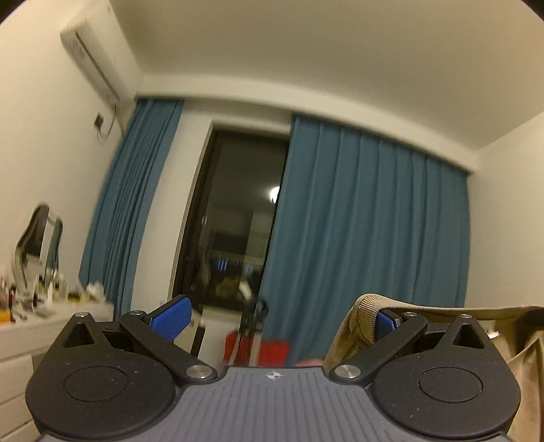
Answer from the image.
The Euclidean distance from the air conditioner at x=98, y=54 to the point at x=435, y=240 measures two hundred seventy-one centimetres.
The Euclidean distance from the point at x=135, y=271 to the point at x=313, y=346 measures one hundred thirty-five centimetres.
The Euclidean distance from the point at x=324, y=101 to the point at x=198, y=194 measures one hundred nineteen centimetres.
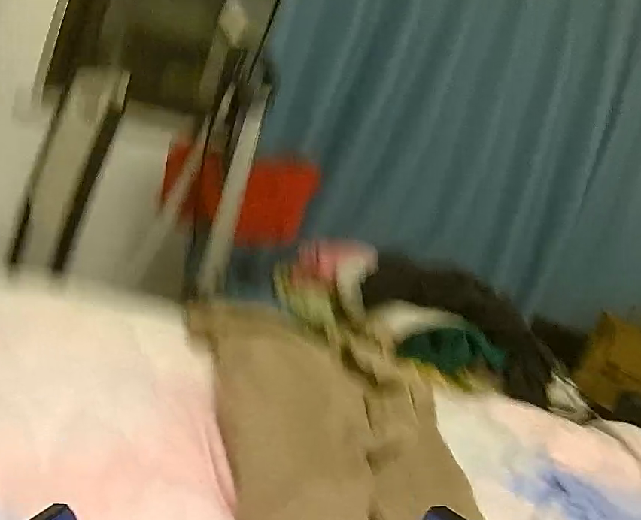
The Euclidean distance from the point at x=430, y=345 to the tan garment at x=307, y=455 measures ninety-five centimetres.
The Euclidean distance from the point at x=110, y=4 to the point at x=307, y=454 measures one hundred seventy-two centimetres.
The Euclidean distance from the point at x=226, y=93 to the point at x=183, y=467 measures seventy-nine centimetres.
